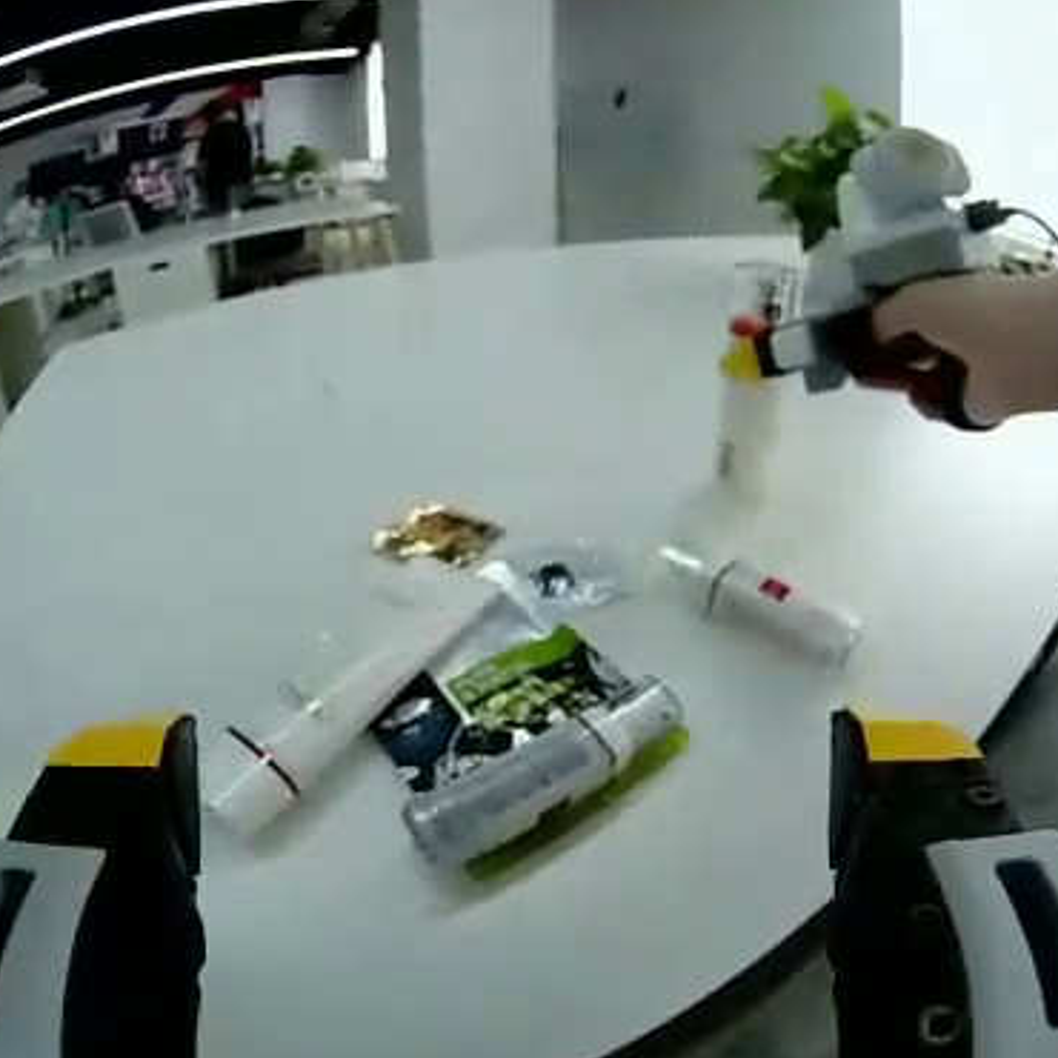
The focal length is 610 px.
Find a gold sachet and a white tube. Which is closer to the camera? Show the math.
Gold sachet: pixel (433, 533), depth ≈ 39.9 cm
White tube: pixel (353, 704), depth ≈ 25.3 cm
Comparison: 25.3 < 39.9
Closer to the camera: white tube
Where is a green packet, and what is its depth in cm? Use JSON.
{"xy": [510, 699], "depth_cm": 27.4}
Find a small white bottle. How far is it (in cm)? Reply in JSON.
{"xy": [767, 604], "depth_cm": 28.9}
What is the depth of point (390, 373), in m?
0.656
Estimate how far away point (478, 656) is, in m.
0.300
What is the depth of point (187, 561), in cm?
37.7
